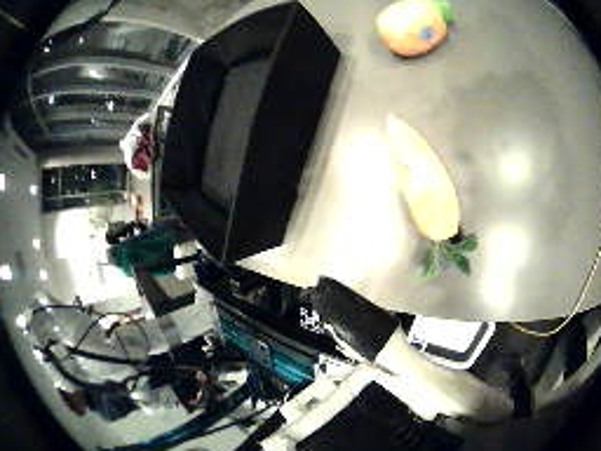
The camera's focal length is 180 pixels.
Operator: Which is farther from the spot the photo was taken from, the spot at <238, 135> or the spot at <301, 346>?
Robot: spot at <238, 135>
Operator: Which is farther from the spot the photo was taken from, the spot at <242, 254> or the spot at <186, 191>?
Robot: spot at <186, 191>
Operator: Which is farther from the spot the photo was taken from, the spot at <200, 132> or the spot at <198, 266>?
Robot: spot at <198, 266>
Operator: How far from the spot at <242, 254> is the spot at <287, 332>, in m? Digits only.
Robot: 0.203
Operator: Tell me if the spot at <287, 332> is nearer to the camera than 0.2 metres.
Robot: Nope.
